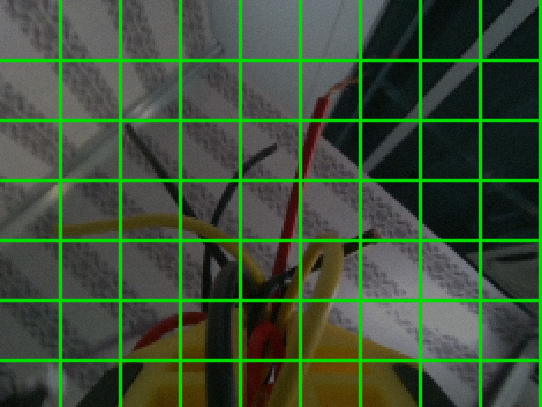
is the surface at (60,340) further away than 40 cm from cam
yes
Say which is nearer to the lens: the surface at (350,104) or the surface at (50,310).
That's the surface at (50,310).
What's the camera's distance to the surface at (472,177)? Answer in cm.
259.0 cm, roughly.
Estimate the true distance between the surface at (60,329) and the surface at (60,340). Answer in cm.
That's roughly 2.2 cm.
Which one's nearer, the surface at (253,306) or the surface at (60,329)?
The surface at (253,306) is closest.
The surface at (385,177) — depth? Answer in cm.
Its depth is about 375.9 cm.
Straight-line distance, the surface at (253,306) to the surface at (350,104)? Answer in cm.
Approximately 277.2 cm.
